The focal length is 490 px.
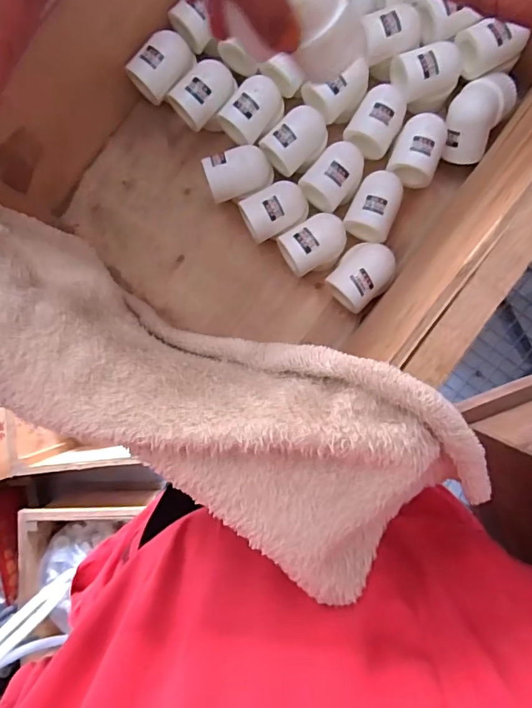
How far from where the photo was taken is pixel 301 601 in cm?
18.5

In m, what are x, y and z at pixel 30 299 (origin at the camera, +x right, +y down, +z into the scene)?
(-0.084, -0.019, 0.176)

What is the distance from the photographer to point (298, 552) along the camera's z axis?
16.8 centimetres

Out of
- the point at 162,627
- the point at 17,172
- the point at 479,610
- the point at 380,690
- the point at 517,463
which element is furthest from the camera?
the point at 517,463

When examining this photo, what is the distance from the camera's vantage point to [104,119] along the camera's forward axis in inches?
16.46

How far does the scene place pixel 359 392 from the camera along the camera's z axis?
6.60 inches

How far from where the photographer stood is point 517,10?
169 millimetres

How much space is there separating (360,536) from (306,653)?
0.04 meters

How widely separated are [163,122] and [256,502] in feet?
1.25

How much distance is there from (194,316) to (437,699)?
1.064 ft

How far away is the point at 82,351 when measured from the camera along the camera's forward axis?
17.0 cm

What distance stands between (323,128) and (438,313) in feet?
0.91

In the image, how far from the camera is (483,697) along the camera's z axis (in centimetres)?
16.3

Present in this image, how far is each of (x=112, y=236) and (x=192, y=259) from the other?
0.240 feet

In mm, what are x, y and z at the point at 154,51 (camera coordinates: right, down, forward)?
(-87, -234, 381)

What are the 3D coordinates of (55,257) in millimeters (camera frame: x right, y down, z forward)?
(-98, -45, 229)

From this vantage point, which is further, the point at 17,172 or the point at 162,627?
the point at 17,172

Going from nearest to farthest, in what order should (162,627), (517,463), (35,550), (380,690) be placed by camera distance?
(380,690)
(162,627)
(517,463)
(35,550)

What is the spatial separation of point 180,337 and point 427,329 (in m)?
0.13

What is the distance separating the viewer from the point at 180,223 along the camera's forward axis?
43.3cm

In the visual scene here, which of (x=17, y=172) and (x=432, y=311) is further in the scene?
(x=17, y=172)

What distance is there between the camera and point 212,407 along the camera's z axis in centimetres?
16.7

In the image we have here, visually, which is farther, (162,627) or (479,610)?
(479,610)
